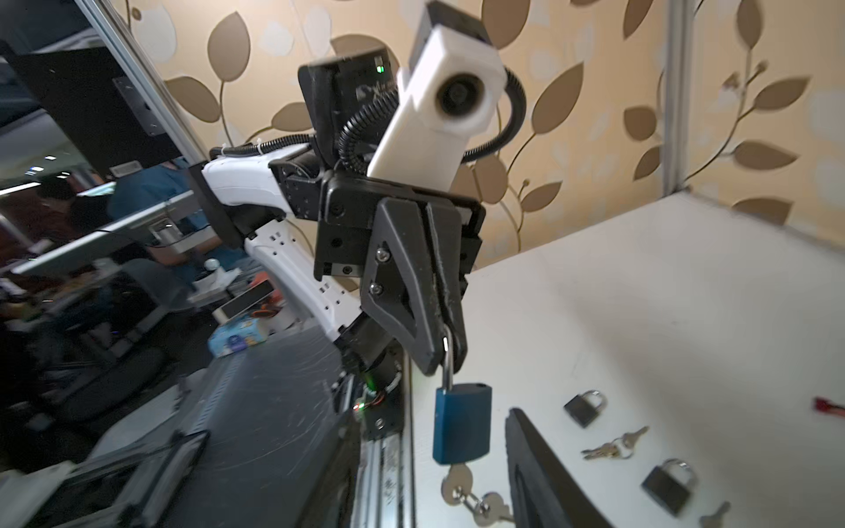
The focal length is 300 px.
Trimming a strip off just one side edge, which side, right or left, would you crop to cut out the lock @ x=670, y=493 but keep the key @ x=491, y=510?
right

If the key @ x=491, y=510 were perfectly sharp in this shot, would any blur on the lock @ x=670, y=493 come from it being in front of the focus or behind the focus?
behind the focus

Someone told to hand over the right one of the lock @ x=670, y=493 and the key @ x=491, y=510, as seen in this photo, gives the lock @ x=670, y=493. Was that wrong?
no

